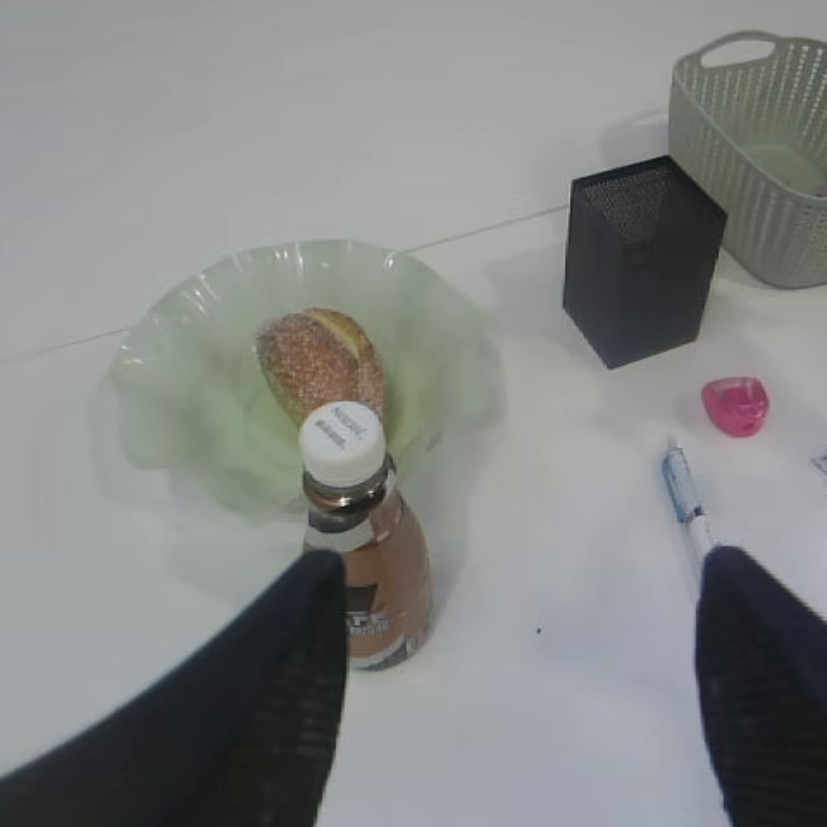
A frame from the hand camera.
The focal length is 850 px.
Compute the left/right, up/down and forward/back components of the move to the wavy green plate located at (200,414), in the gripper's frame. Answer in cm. 19.3 centimetres to the left, 13.2 centimetres down, 37.9 centimetres forward
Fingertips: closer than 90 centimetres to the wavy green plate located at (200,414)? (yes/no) yes
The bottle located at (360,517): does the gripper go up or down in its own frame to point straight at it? down
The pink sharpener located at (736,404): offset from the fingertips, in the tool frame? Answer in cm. 14.0 centimetres to the right, 13.0 centimetres down, 39.3 centimetres forward
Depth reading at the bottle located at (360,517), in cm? around 34.6 centimetres
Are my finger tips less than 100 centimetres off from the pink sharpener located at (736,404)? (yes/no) yes
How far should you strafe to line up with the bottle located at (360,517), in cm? 6.3 centimetres to the left
